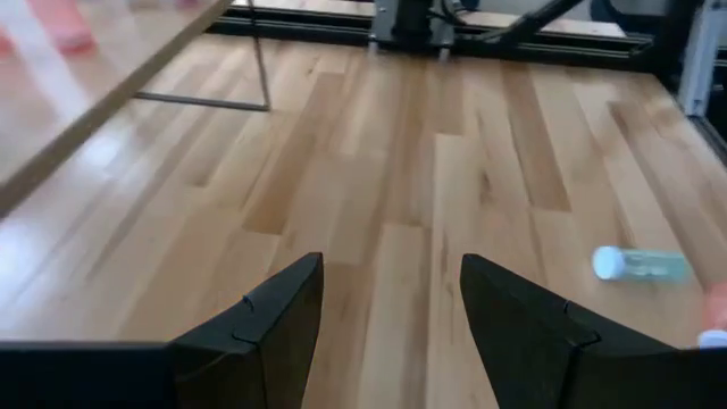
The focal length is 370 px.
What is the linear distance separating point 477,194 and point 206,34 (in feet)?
1.69

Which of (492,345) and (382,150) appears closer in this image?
(492,345)

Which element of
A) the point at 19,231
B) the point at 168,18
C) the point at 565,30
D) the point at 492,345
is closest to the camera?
the point at 492,345

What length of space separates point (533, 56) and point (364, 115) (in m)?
0.30

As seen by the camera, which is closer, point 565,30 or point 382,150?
point 382,150

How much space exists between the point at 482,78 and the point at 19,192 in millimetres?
513

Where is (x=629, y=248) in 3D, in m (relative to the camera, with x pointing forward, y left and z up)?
(0.326, -0.236, -0.036)

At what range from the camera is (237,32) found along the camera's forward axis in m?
0.60

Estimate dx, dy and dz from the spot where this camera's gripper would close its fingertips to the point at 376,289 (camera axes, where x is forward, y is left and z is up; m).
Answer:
(0.185, 0.002, -0.046)

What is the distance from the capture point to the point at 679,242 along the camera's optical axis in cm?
33.2

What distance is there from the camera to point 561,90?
509 millimetres

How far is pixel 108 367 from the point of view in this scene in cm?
3.4

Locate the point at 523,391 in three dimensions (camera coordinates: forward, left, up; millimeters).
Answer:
(75, -32, -38)

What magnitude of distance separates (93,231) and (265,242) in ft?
0.51

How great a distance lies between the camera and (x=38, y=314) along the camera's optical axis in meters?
0.27

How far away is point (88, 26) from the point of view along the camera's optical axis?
0.27 m

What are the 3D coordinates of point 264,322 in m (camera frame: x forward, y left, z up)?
(0.065, 0.018, -0.020)

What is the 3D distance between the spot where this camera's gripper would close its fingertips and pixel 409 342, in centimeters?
17.6

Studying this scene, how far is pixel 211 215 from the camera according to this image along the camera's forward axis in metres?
0.34

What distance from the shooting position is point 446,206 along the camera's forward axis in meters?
0.35

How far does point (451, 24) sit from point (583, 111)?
23.7 cm

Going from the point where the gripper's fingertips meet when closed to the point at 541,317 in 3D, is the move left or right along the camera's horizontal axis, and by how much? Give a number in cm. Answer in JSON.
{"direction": "right", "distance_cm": 2.3}

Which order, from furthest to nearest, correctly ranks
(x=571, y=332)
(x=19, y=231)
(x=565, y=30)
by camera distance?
(x=565, y=30)
(x=19, y=231)
(x=571, y=332)

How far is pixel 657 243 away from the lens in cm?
33.1

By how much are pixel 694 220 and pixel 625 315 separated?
0.15m

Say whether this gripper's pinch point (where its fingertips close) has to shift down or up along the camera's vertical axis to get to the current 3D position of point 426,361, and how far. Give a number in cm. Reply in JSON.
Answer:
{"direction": "down", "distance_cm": 8.9}

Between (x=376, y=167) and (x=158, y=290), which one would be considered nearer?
(x=158, y=290)
